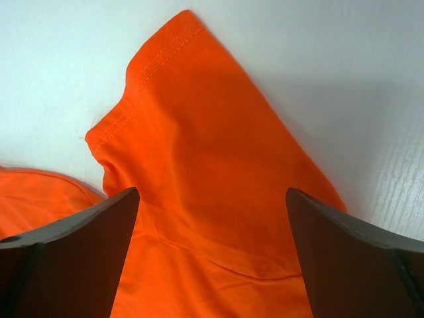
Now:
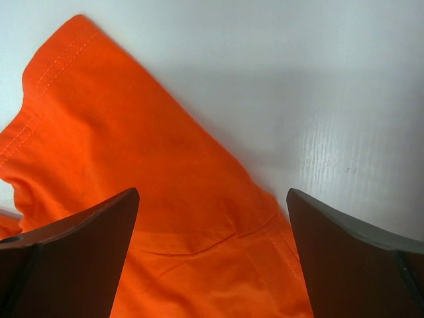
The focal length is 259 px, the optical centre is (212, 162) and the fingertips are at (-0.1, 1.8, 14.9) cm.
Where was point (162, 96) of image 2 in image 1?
[256, 100]
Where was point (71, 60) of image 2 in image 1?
[171, 55]
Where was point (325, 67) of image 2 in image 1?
out of view
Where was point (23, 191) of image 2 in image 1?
[111, 174]
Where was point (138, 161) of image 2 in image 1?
[219, 165]
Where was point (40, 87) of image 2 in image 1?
[140, 80]
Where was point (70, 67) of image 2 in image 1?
[170, 62]
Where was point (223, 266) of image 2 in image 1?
[293, 303]
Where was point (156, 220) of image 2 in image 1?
[227, 233]
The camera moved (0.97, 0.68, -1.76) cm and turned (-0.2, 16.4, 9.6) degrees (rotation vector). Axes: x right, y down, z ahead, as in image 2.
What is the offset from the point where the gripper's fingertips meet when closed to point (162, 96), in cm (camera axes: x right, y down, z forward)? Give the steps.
In image 1: (256, 100)
Lens distortion: small
Without the rotation = (256, 100) rotated by (0.2, -16.4, -9.6) degrees = (171, 99)
Disparity in x = 171 − 162 = 9 px, too small to triangulate
Estimated depth ≈ 18.1 cm
Right of the camera = (x − centre x) × depth / focal length = (162 − 212) × 18.1 / 259 = -3.5 cm
Down from the camera = (y − centre y) × depth / focal length = (96 − 162) × 18.1 / 259 = -4.6 cm
Offset = (right, down, depth) − fingertips = (-3.5, -4.6, 18.1) − (-0.1, 1.8, 14.9) = (-3.4, -6.4, 3.2) cm
Would closing now pinch that exact spot? no
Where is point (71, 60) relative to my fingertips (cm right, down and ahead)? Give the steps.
In image 1: (171, 55)
Lens distortion: small
Without the rotation = (171, 55) rotated by (0.2, -16.4, -9.6) degrees = (69, 59)
Disparity in x = 69 − 71 = -2 px, too small to triangulate
Estimated depth ≈ 17.7 cm
Right of the camera ≈ -9.8 cm
Down from the camera ≈ -7.0 cm
Offset = (right, down, depth) − fingertips = (-9.8, -7.0, 17.7) − (-0.1, 1.8, 14.9) = (-9.7, -8.8, 2.8) cm
Would closing now pinch that exact spot? no
